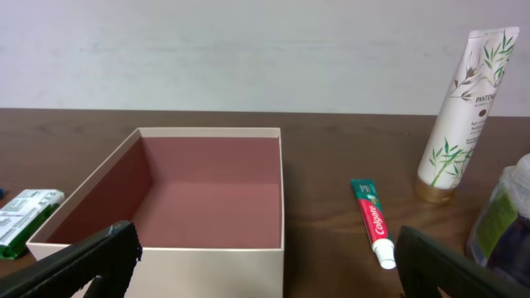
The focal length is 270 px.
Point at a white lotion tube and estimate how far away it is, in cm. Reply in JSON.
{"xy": [479, 74], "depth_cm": 27.0}
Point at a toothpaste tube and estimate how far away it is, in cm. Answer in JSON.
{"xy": [363, 185], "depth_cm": 37.1}
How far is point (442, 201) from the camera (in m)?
0.354
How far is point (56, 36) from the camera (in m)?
0.565
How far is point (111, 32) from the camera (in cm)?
55.0
